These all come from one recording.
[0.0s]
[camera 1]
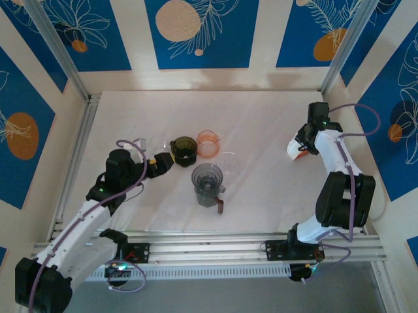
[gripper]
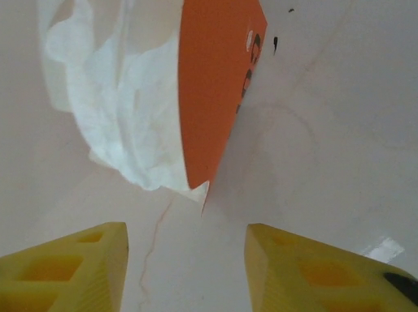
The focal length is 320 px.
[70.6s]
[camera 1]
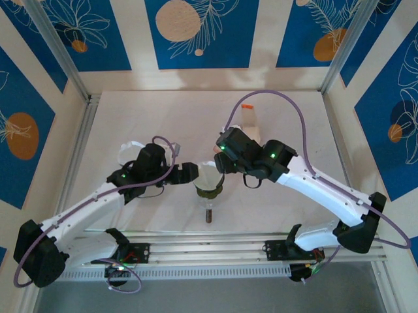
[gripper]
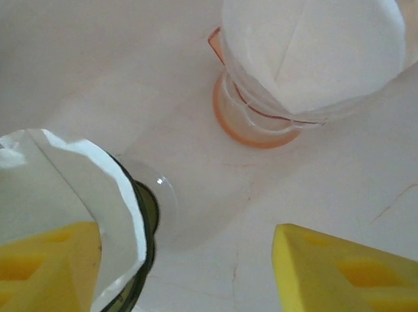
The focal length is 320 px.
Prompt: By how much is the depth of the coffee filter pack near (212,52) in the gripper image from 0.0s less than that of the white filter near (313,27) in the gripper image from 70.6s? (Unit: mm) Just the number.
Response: 80

